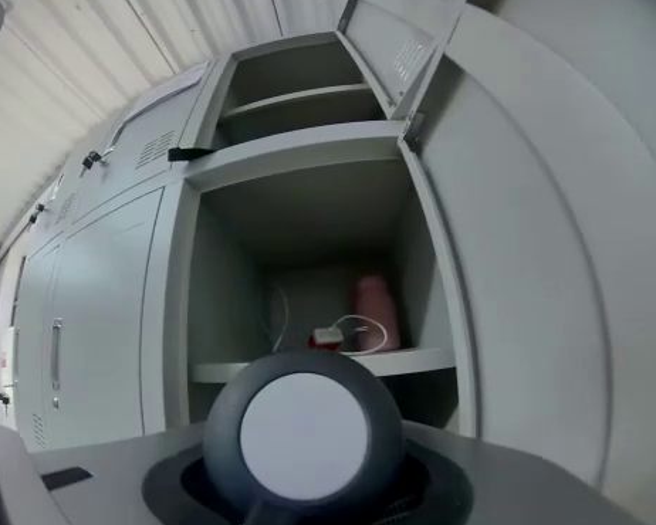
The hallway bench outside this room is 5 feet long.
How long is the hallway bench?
5 feet
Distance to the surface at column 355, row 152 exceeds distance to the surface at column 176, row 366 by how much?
approximately 2.8 inches
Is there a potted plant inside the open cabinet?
No, there is no potted plant in the cabinet.
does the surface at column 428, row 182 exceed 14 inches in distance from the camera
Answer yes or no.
no
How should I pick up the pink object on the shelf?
Grip it gently around its sides and lift it clear of the white cord beside it.
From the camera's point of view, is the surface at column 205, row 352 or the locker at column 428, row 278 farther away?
the locker at column 428, row 278
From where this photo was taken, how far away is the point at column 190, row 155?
approximately 8.8 inches
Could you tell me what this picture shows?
A wide-angle view looks into an open grey metal cabinet with a pink object and a white item with a cord on its shelf, with closed cabinet doors to the left and a round grey device in the foreground.
